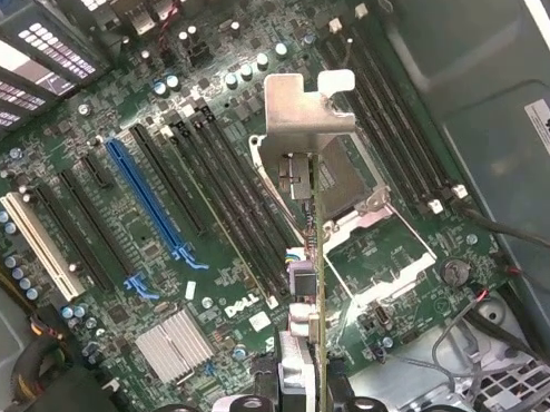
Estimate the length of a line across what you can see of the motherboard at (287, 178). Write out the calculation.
Real size ≈ 30.4 cm
Edge pixels: (64, 319), (416, 98)
Apparent size = sqrt((416 - 64)^2 + (319 - 98)^2) = 416 px
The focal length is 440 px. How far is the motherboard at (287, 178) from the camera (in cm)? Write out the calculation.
Distance from the camera = focal length * real size / apparent size = 440 * 30.4 / 416 = 32.2 cm
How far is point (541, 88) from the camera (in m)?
0.206
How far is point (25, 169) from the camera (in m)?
0.314
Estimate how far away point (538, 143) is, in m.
0.230
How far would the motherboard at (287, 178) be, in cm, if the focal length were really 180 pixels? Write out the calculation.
Distance from the camera = focal length * real size / apparent size = 180 * 30.4 / 416 = 13.2 cm
